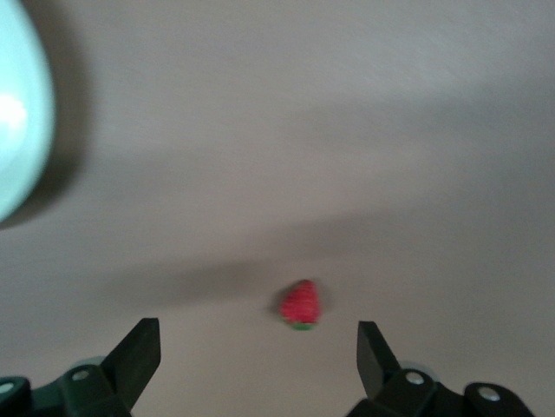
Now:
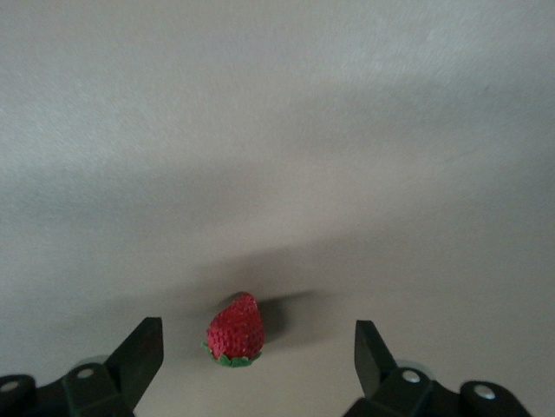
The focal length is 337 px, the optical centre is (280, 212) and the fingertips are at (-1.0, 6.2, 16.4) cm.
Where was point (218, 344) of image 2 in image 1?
[290, 314]
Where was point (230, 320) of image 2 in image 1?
[299, 298]
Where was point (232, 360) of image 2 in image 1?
[300, 325]
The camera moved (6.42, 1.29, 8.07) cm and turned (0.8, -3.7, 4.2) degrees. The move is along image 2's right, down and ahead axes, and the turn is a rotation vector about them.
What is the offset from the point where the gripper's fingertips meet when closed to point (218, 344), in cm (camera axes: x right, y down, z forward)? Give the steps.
In image 1: (290, 314)
Lens distortion: small
Corrected for the turn = (290, 314) rotated by (-0.8, 3.7, -4.2) degrees = (320, 318)
Disparity in x = 320 − 218 = 102 px
Pixels from centre = 320 − 280 = 40 px
Depth = (focal length × move right − pixels from centre × move ahead) ÷ disparity = (337 × 6.42 − 40 × 8.07) ÷ 102 = (2163.54 − 322.8) ÷ 102 = 1840.74 ÷ 102 = 18.0 cm
Right of the camera = (x − centre x) × depth ÷ focal length = (218 − 280) × 18.0 ÷ 337 = -3.3 cm
Down from the camera = (y − centre y) × depth ÷ focal length = (344 − 212) × 18.0 ÷ 337 = 7.1 cm
Offset = (right, down, depth) − fingertips = (-3.3, 7.1, 18.0) − (-1.0, 6.2, 16.4) = (-2.3, 0.9, 1.6) cm
Would the fingertips close on that exact spot? maybe
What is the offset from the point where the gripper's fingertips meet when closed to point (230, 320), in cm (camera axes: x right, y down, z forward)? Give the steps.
In image 1: (299, 298)
Lens distortion: small
Corrected for the turn = (299, 298) rotated by (-0.8, 3.7, -4.2) degrees = (328, 301)
Disparity in x = 328 − 230 = 98 px
Pixels from centre = 328 − 280 = 48 px
Depth = (focal length × move right − pixels from centre × move ahead) ÷ disparity = (337 × 6.42 − 48 × 8.07) ÷ 98 = (2163.54 − 387.36) ÷ 98 = 1776.18 ÷ 98 = 18.1 cm
Right of the camera = (x − centre x) × depth ÷ focal length = (230 − 280) × 18.1 ÷ 337 = -2.7 cm
Down from the camera = (y − centre y) × depth ÷ focal length = (320 − 212) × 18.1 ÷ 337 = 5.8 cm
Offset = (right, down, depth) − fingertips = (-2.7, 5.8, 18.1) − (-1.0, 6.2, 16.4) = (-1.7, -0.4, 1.7) cm
Would the fingertips close on that exact spot? no
